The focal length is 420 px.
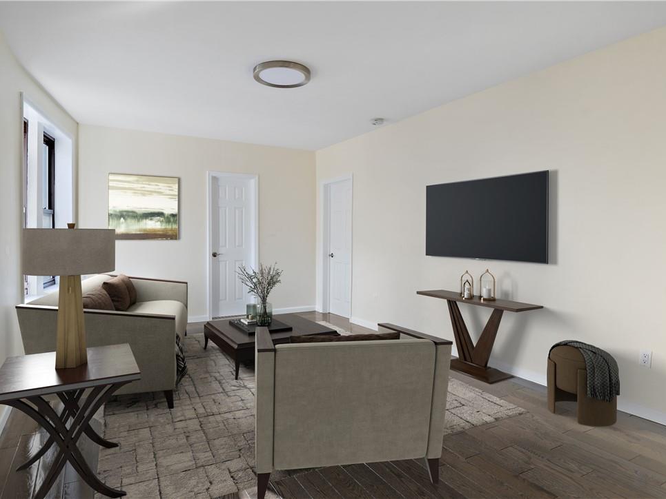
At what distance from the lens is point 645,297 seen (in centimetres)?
291

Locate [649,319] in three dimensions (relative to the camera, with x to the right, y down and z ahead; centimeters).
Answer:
(210, 47, 290)

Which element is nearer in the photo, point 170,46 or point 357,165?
point 170,46

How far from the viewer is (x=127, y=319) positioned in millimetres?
2781

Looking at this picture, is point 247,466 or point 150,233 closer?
point 247,466

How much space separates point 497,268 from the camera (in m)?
3.88

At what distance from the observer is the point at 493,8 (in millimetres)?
2518

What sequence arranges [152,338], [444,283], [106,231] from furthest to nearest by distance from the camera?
[444,283] → [152,338] → [106,231]

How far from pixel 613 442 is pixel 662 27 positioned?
2.62m

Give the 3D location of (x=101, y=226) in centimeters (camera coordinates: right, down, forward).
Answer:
(-288, -29, 518)

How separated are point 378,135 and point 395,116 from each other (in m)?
0.59

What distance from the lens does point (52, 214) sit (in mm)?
4626

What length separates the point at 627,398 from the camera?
3.00 metres

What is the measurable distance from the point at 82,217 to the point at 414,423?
472cm

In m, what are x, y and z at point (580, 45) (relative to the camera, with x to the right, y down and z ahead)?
(1.74, -1.44, 3.05)

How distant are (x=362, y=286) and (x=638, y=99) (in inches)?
139

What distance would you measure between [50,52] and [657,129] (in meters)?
4.24

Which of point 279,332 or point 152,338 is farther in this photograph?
point 279,332

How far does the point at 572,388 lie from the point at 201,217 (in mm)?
4670

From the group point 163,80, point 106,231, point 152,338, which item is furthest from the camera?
point 163,80

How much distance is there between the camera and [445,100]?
4.22m

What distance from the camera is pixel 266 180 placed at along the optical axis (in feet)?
20.6

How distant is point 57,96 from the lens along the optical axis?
13.2ft
